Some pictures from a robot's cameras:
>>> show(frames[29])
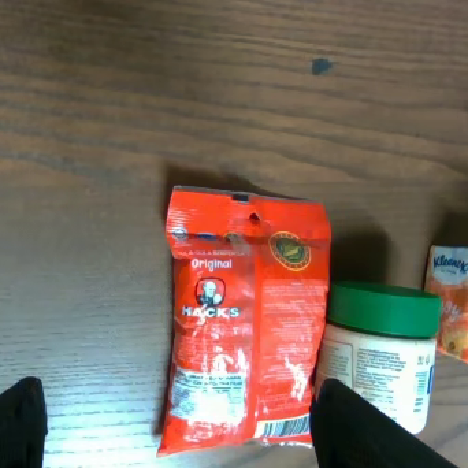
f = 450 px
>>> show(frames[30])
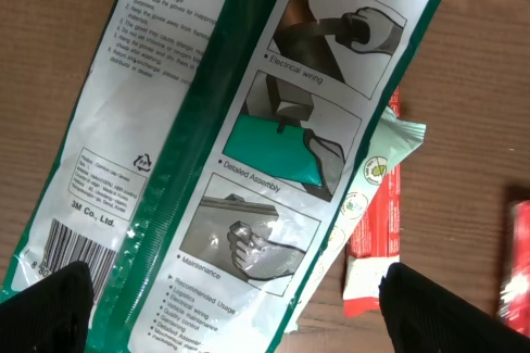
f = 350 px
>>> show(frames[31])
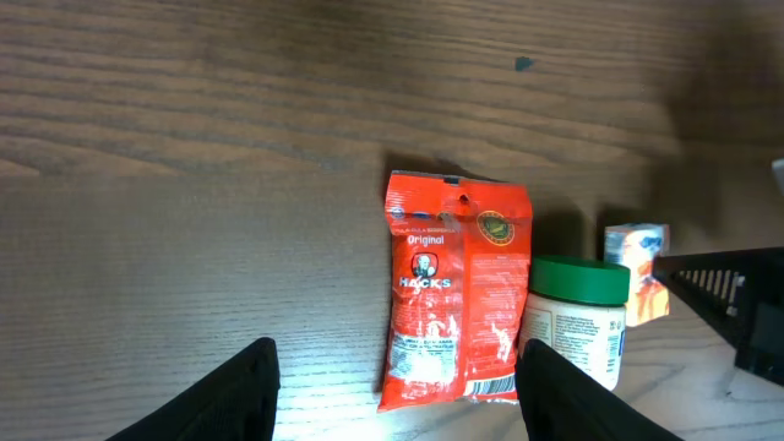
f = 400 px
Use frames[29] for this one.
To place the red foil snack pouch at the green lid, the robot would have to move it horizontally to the right in the image.
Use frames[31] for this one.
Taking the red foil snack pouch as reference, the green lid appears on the right side in the photo.
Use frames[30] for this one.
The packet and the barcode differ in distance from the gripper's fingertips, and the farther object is the barcode.
